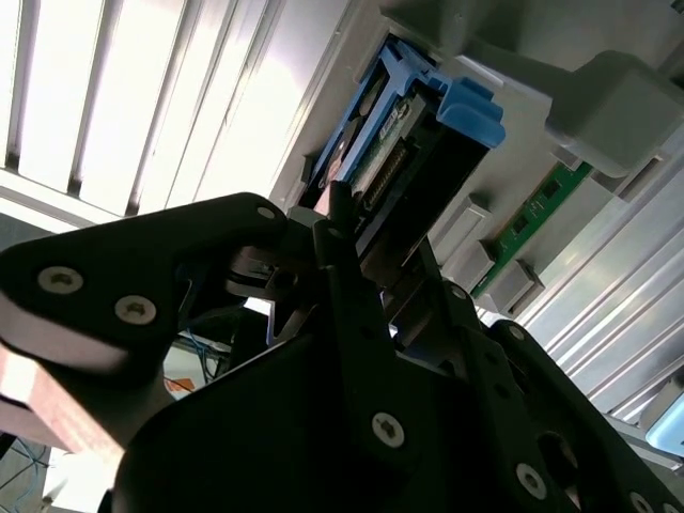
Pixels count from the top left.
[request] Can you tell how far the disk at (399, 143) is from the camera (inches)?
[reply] About 5.1in.
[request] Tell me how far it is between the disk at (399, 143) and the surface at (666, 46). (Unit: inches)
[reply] Around 8.5in.
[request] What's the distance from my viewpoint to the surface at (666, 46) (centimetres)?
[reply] 23.8cm or so.
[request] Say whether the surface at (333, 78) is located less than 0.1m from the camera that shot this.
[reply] No.
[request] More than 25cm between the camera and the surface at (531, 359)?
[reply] No.
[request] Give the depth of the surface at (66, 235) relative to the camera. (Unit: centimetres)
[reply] Somewhere near 7.5cm.
